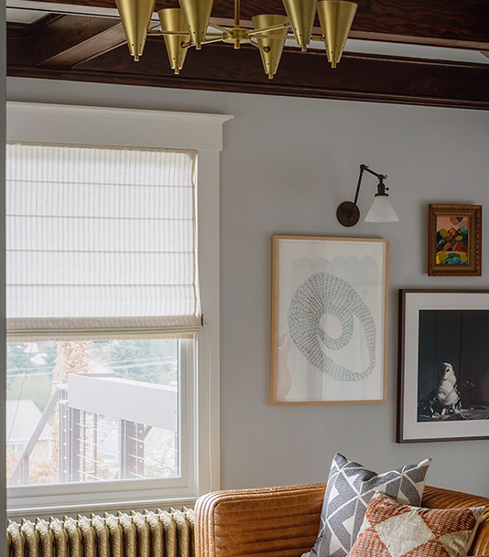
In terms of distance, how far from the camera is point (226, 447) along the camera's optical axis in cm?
590

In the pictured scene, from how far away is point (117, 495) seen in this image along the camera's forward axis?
18.7 feet

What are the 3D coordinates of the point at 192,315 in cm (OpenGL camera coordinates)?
(-26, -19, -584)

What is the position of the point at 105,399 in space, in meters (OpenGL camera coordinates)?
(-0.70, -0.61, -5.74)

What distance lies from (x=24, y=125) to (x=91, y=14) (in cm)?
104

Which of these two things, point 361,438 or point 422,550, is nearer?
point 422,550

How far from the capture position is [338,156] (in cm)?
619

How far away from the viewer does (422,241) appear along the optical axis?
637cm

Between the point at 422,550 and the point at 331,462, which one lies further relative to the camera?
the point at 331,462

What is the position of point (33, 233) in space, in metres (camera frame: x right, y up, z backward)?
(-1.01, 0.21, -5.55)

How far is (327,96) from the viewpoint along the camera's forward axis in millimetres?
6119

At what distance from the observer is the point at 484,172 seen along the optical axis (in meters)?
6.56

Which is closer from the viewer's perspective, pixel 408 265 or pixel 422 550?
pixel 422 550

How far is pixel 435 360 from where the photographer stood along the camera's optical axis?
634 cm

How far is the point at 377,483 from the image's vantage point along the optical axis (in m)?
5.06

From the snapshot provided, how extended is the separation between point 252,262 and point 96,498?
145cm

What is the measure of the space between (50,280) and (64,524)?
118cm

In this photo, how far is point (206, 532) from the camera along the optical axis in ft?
17.0

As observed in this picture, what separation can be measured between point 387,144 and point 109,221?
5.39 feet

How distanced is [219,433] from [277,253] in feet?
3.26

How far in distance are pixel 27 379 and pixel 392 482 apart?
188cm
